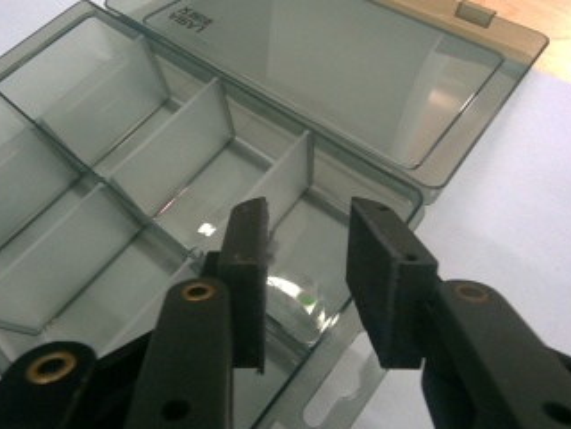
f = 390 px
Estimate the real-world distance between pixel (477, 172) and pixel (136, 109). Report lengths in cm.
Straight line: 17.1 centimeters.
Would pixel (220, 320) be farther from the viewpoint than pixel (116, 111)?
no
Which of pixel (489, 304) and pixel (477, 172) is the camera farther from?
Pixel (477, 172), I'd say.
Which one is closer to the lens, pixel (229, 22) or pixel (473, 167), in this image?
Closer: pixel (473, 167)
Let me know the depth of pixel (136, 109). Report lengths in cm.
Roughly 19.8 centimeters from the viewpoint.
